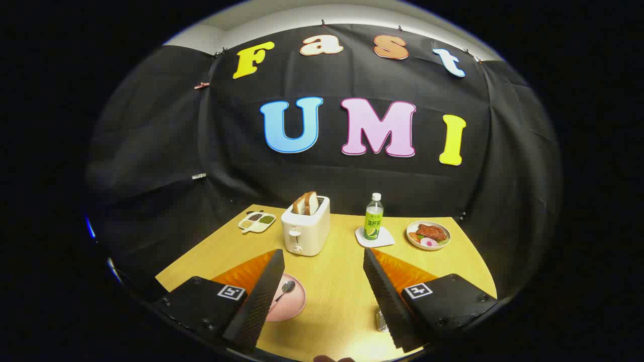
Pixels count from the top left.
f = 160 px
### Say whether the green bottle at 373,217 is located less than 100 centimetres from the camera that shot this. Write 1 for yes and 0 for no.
1

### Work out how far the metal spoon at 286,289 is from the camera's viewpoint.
About 36.9 centimetres

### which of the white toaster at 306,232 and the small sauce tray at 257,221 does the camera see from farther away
The small sauce tray

